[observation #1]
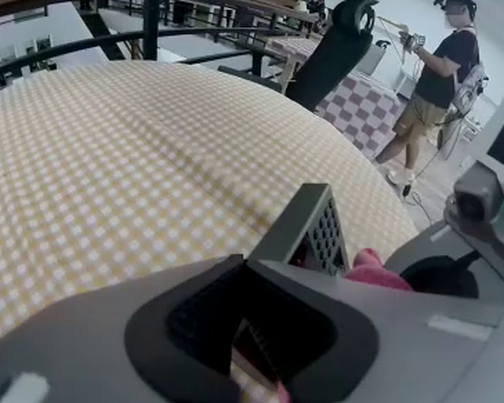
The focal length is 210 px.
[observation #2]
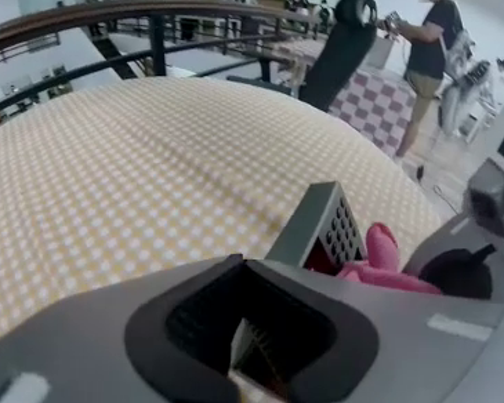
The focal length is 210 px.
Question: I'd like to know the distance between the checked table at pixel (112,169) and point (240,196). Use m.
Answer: 0.223 meters.

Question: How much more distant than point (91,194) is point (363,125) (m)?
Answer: 0.999 meters.

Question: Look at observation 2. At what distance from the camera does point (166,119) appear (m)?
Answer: 0.408 meters.

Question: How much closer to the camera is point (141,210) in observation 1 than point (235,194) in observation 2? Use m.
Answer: 0.051 meters.

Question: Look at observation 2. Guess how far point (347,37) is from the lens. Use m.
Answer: 0.644 meters.

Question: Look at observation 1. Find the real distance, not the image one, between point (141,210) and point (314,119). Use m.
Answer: 0.467 meters.

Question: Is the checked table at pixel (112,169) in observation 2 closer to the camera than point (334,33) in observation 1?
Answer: Yes.

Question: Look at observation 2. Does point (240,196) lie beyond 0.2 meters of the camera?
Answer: Yes.

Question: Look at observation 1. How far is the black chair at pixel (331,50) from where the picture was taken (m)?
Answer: 0.717 meters.

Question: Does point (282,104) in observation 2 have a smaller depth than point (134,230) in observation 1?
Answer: No.

